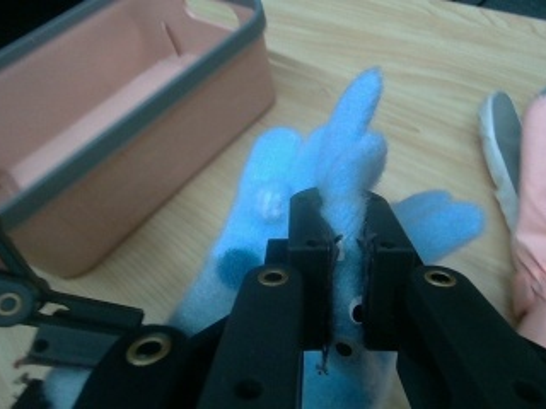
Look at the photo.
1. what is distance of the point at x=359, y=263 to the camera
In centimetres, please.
8 cm
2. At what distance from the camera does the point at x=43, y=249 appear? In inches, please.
10 in
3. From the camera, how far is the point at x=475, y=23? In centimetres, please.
36 cm
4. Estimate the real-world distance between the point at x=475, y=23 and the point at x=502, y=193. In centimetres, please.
23 cm
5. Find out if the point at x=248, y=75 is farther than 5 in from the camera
yes
